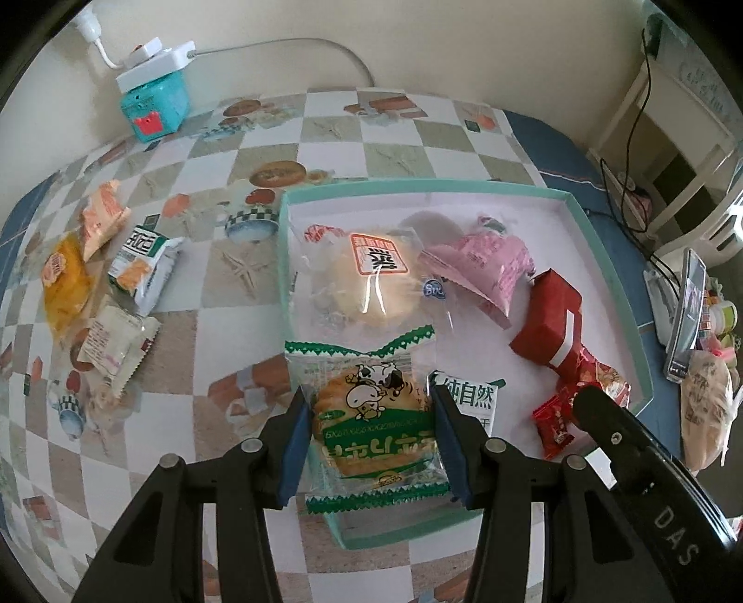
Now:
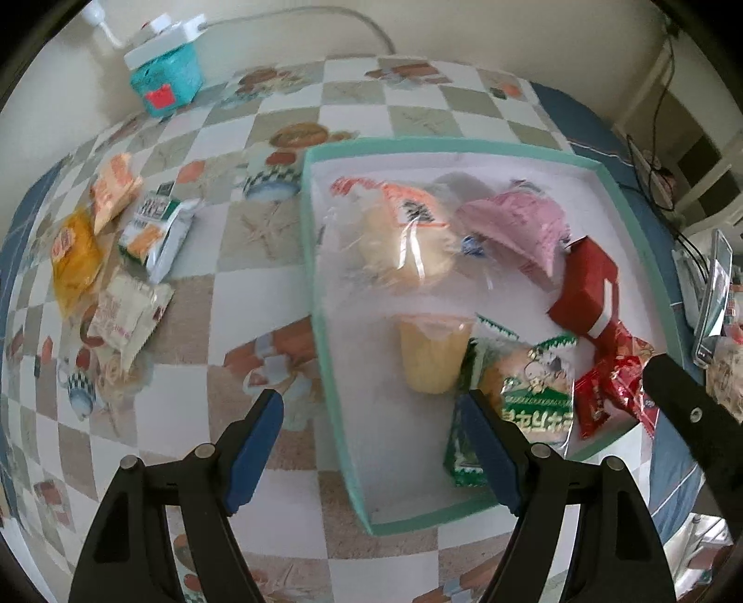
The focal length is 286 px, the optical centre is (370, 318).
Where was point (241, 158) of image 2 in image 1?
[223, 195]
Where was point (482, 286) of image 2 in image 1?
[444, 324]
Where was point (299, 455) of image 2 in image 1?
hidden
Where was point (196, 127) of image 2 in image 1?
[181, 158]
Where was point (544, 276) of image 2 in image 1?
[501, 315]
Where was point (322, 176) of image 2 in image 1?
[297, 221]
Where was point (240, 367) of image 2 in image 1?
[223, 397]
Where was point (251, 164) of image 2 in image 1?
[232, 202]
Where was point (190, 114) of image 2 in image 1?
[176, 143]
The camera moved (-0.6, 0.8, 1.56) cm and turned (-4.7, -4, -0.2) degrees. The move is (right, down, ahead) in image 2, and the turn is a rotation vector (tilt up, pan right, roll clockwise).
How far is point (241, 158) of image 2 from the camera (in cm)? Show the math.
In image 1: (223, 195)
Lens distortion: too large to triangulate
Depth ≈ 19.7 cm
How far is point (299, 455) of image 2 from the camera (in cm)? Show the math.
In image 1: hidden, so can't triangulate
Depth ≈ 14.0 cm
